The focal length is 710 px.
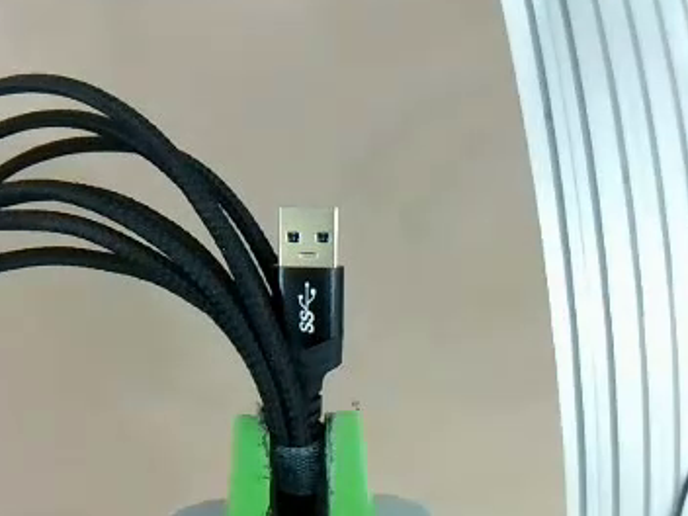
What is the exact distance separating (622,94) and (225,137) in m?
0.343

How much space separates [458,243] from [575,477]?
27.0cm

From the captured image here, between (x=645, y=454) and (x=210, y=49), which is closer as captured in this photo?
(x=210, y=49)

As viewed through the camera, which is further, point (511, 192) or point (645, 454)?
point (645, 454)

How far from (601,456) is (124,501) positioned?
14.81 inches

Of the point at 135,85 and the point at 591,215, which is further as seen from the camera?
the point at 591,215

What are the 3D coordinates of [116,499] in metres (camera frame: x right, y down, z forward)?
(-0.131, 0.140, 0.378)

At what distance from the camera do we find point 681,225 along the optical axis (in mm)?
546

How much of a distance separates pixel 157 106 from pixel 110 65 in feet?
0.126

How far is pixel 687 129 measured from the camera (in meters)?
0.547

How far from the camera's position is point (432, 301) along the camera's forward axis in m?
0.388

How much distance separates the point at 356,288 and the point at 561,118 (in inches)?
10.25

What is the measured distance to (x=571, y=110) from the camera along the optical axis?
21.25 inches

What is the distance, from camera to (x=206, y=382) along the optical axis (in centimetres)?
38.1

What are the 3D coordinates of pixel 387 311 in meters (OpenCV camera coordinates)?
(0.024, 0.029, 0.387)

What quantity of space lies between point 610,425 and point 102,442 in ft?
1.292

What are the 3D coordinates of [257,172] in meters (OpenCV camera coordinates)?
(-0.047, -0.047, 0.384)

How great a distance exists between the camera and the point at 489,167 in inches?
15.36

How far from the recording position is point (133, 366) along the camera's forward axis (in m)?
0.380

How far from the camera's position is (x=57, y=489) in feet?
1.236

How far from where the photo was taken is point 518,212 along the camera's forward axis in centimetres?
39.1
